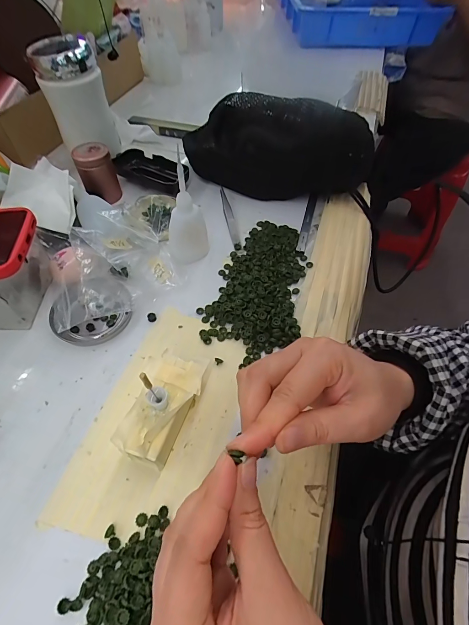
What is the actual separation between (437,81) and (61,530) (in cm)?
135.0

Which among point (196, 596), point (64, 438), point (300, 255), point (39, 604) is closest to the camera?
point (196, 596)

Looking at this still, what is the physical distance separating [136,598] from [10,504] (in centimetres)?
11.7

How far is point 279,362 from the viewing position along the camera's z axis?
198 millimetres

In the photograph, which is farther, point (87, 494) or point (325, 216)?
point (325, 216)

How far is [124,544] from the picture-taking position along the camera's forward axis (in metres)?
0.219

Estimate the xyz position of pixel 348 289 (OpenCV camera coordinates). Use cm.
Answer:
(12.5, -2.5, 34.6)

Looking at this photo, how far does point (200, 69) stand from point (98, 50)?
350 millimetres

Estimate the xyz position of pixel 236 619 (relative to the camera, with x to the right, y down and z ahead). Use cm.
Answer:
(0.1, 12.9, 13.3)

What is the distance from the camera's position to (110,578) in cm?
20.6

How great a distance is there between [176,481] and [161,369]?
0.086m

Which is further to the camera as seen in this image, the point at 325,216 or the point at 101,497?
the point at 325,216

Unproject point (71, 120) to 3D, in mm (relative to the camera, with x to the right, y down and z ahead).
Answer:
(-215, -253, 417)

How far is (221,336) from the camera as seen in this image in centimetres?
31.7

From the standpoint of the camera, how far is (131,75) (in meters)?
0.653

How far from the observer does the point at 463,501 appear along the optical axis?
0.201 meters

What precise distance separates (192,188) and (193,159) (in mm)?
39

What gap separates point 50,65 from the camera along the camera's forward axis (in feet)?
1.222

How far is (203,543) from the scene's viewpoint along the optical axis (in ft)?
0.445

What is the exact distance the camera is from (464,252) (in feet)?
4.586

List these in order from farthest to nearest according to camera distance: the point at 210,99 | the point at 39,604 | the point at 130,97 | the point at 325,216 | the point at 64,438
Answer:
1. the point at 210,99
2. the point at 130,97
3. the point at 325,216
4. the point at 64,438
5. the point at 39,604

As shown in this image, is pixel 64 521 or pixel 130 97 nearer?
pixel 64 521

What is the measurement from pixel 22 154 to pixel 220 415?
468 millimetres
